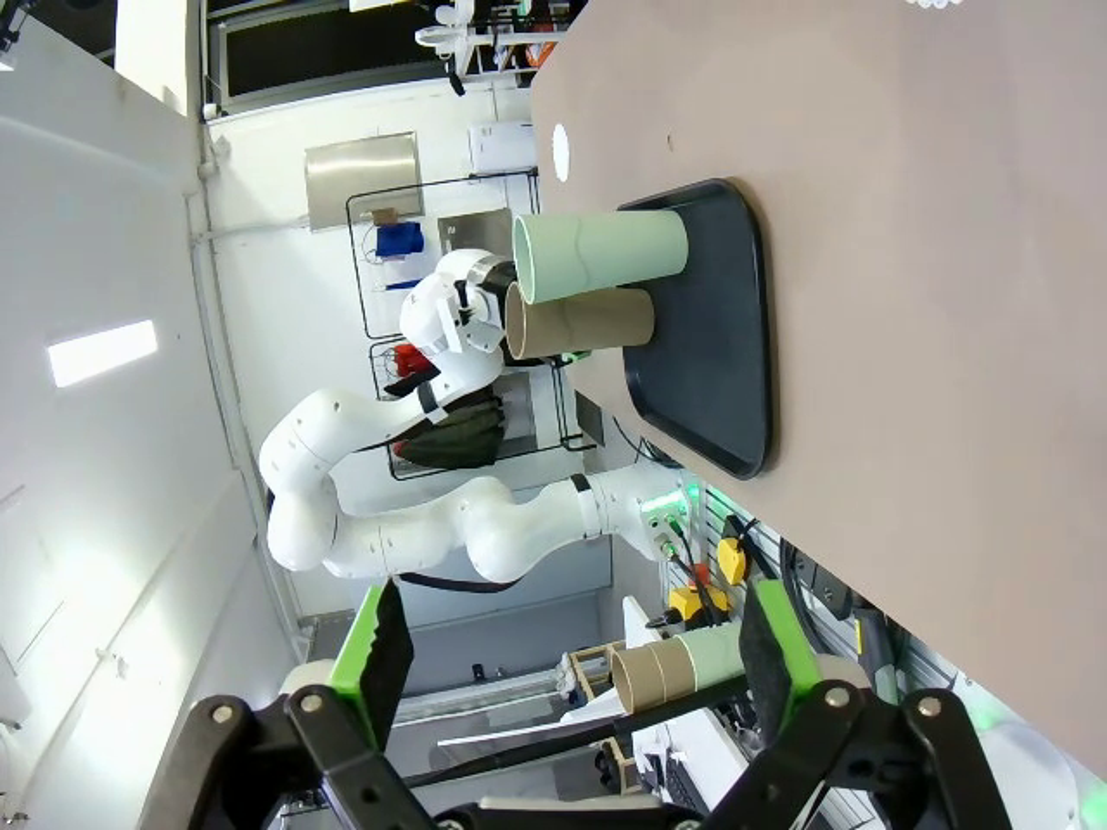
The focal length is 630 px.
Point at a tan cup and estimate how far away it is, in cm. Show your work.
Location: (606, 319)
Opposite edges: (505, 321), (652, 321)
Size in the image = 652 − 505 = 147 px
Physical size ≈ 16.8 cm
Distance = focal length × physical size / size in the image = 630 × 16.8 / 147 = 72.0 cm
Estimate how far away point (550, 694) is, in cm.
371.8
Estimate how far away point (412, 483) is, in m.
4.397
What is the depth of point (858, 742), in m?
0.091
